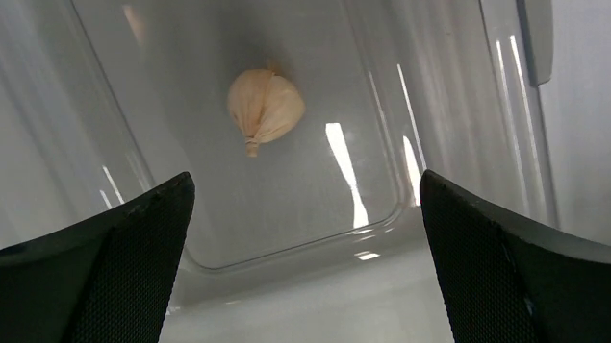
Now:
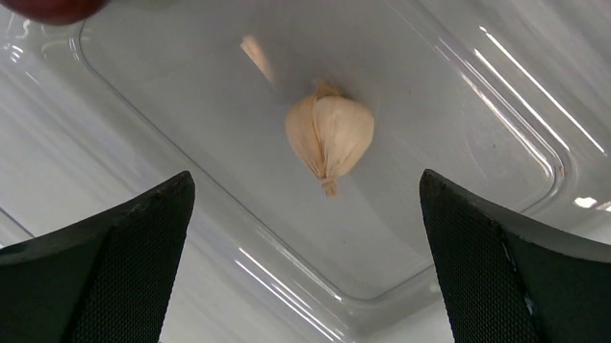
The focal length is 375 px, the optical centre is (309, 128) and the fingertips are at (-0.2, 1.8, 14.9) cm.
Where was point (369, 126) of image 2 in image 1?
[300, 113]
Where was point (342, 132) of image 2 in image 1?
[284, 108]
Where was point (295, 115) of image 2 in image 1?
[251, 79]
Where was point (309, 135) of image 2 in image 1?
[257, 99]
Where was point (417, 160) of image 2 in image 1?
[316, 158]
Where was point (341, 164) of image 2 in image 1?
[269, 133]
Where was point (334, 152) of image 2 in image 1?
[269, 120]
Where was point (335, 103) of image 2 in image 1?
[287, 84]
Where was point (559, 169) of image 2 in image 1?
[399, 204]
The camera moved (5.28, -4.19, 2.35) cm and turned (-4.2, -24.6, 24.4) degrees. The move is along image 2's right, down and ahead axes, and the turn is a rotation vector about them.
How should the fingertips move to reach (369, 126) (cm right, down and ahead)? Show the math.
Match in image 1: (300, 113)
Lens distortion: small
With the camera's turn undone = (300, 113) rotated by (4.2, 24.6, -24.4) degrees = (453, 53)
Disparity in x = 453 − 369 = 84 px
Pixels from centre = 453 − 309 = 144 px
Depth = (focal length × move right − pixels from centre × move ahead) / disparity = (375 × 5.28 − 144 × 2.35) / 84 = (1980 − 338.4) / 84 = 1641.6 / 84 = 19.5 cm
Right of the camera = (x − centre x) × depth / focal length = (369 − 309) × 19.5 / 375 = 3.1 cm
Down from the camera = (y − centre y) × depth / focal length = (126 − 128) × 19.5 / 375 = -0.1 cm
Offset = (right, down, depth) − fingertips = (3.1, -0.1, 19.5) − (-0.2, 1.8, 14.9) = (3.3, -1.9, 4.6) cm
Is that point where the fingertips would close? no
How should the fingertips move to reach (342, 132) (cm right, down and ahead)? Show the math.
Match in image 1: (284, 108)
Lens distortion: small
With the camera's turn undone = (284, 108) rotated by (4.2, 24.6, -24.4) degrees = (434, 56)
Disparity in x = 434 − 342 = 92 px
Pixels from centre = 434 − 309 = 125 px
Depth = (focal length × move right − pixels from centre × move ahead) / disparity = (375 × 5.28 − 125 × 2.35) / 92 = (1980 − 293.75) / 92 = 1686.25 / 92 = 18.3 cm
Right of the camera = (x − centre x) × depth / focal length = (342 − 309) × 18.3 / 375 = 1.6 cm
Down from the camera = (y − centre y) × depth / focal length = (132 − 128) × 18.3 / 375 = 0.2 cm
Offset = (right, down, depth) − fingertips = (1.6, 0.2, 18.3) − (-0.2, 1.8, 14.9) = (1.8, -1.6, 3.4) cm
Is that point where the fingertips would close? no
